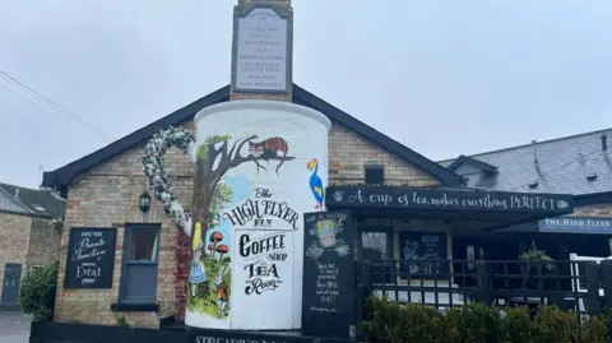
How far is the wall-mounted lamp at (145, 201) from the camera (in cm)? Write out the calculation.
Endpoints: (145, 191), (144, 212)
Actual span ≈ 39.8 cm
Span in pixels = √((145 - 144)² + (212 - 191)²) = 21 px
Focal length ≈ 470 px
Distance from the camera = focal length · actual span / span in pixels = 470 · 39.8 / 21 = 890.8 cm
